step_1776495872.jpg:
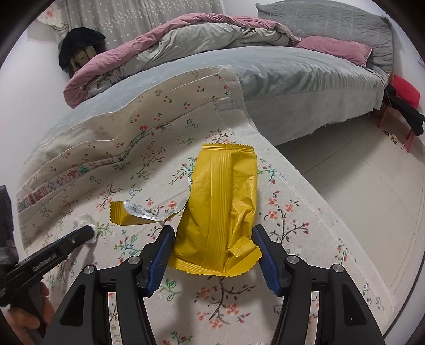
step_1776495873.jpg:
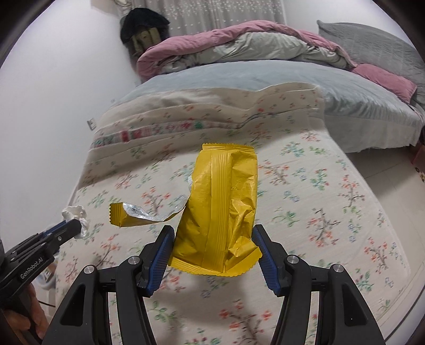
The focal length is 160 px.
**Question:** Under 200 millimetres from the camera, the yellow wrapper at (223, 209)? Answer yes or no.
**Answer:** Yes.

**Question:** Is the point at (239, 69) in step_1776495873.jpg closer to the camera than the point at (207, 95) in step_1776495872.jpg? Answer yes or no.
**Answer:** No.

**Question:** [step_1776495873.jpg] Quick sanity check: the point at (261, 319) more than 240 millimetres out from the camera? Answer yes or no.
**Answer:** No.

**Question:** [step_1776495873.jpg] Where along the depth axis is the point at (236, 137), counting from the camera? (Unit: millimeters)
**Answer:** 328

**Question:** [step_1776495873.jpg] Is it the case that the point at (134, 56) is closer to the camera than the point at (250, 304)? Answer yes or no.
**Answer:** No.

